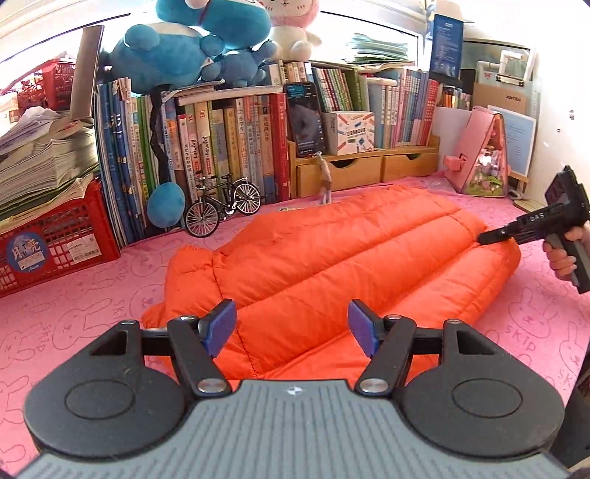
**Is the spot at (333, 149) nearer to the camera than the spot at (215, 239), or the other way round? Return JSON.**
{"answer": "spot at (215, 239)"}

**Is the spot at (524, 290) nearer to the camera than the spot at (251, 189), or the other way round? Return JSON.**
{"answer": "spot at (524, 290)"}

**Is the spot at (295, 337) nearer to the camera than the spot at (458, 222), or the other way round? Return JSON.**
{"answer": "spot at (295, 337)"}

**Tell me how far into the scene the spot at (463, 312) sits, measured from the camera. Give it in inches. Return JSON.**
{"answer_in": 8.3}

